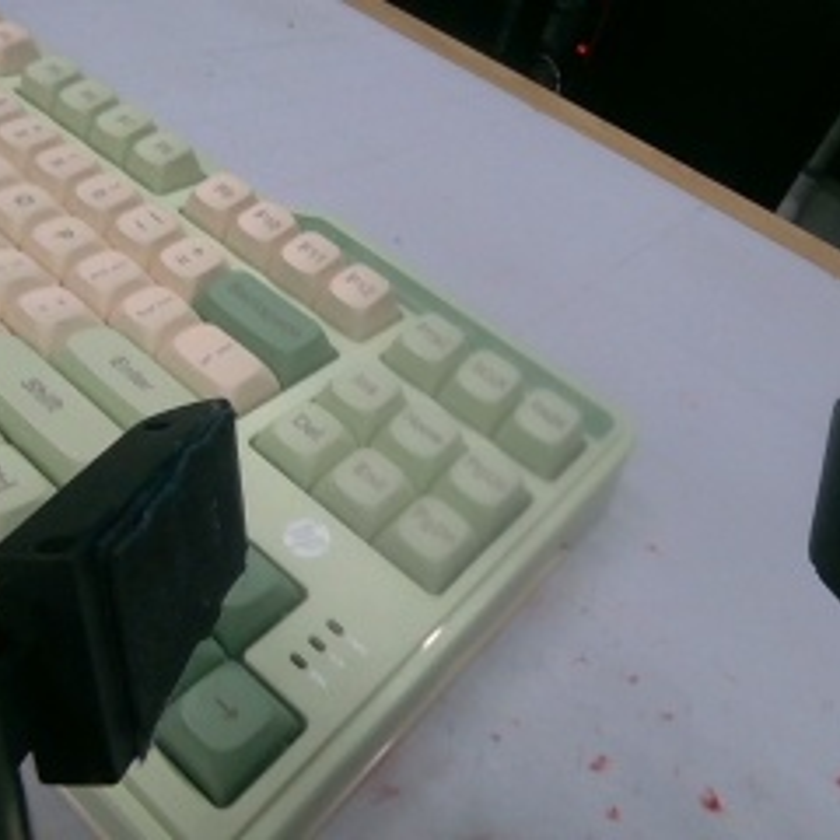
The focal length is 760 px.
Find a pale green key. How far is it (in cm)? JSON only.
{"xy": [50, 418], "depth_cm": 16.2}
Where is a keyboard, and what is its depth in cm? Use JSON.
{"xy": [12, 278], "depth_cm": 18.8}
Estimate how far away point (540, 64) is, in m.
1.864
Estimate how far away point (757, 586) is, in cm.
22.8
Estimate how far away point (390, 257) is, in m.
0.241
